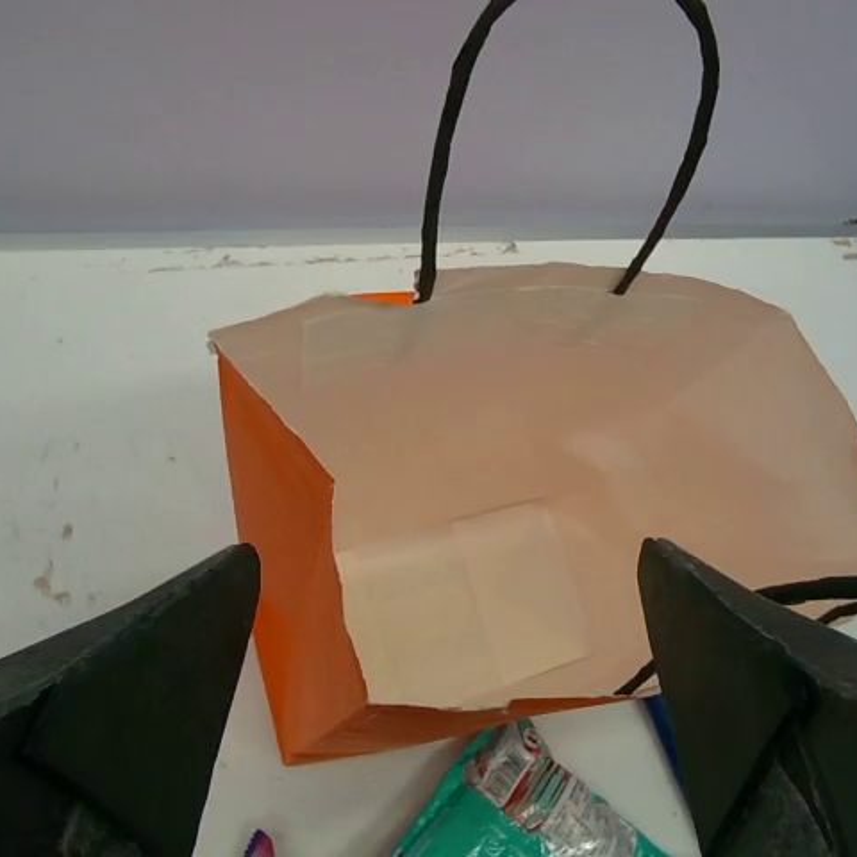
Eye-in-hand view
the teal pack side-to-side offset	1.8 centimetres right
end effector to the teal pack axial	2.1 centimetres
